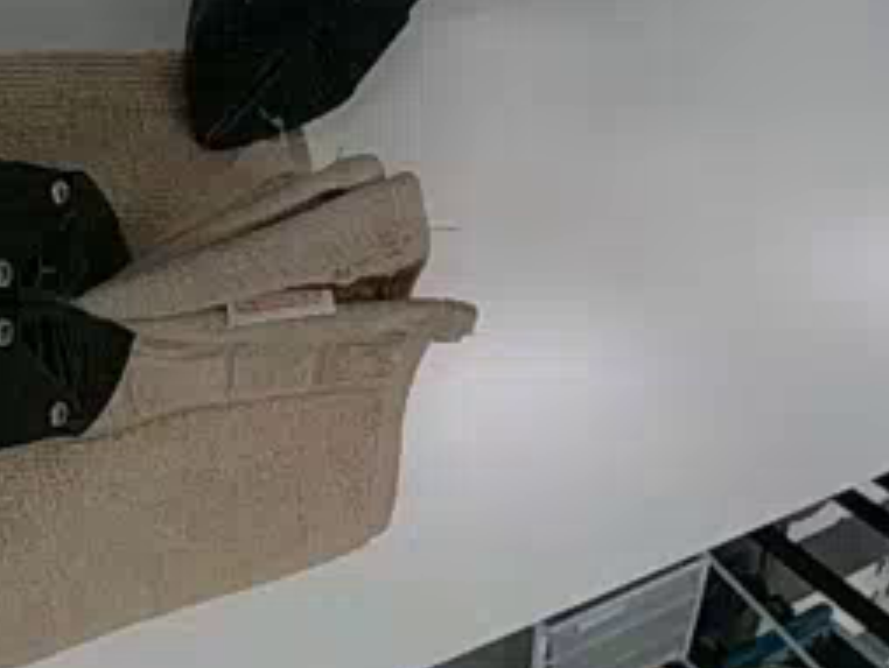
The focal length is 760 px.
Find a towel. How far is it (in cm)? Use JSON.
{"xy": [15, 550], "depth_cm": 26.3}
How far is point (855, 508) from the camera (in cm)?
206.7
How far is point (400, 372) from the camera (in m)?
0.313
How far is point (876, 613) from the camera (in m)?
1.751
